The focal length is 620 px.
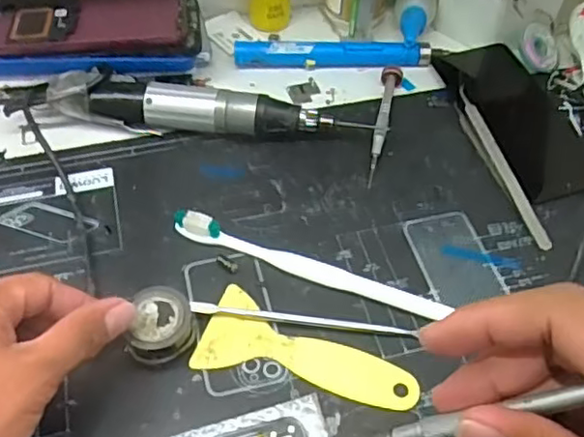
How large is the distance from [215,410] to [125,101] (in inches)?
9.20

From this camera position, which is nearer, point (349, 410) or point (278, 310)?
point (349, 410)

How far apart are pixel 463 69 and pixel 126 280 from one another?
374mm

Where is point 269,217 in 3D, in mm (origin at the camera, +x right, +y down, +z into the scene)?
(-15, -1, 421)

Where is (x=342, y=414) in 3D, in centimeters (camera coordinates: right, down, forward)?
(2.7, 10.6, 33.6)

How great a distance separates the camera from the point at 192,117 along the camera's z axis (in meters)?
0.450

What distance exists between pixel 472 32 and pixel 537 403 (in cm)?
40.1

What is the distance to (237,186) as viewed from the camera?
1.434ft

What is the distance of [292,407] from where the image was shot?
331 millimetres

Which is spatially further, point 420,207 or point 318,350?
point 420,207

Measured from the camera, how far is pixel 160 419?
33.2cm

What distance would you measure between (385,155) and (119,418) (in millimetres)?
255

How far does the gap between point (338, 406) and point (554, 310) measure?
0.175 meters

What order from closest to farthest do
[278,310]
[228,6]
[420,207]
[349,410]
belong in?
1. [349,410]
2. [278,310]
3. [420,207]
4. [228,6]

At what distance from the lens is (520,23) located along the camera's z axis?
0.516m

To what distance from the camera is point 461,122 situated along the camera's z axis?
1.573ft

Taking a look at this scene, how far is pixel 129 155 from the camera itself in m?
0.459

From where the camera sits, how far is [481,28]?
20.86 inches

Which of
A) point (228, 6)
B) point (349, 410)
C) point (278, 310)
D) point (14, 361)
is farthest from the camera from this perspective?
point (228, 6)

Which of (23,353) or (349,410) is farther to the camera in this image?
(349,410)

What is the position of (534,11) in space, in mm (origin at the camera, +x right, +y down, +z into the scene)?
(201, -172, 515)

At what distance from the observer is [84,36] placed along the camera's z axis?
476 millimetres

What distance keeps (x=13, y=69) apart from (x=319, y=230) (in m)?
0.265
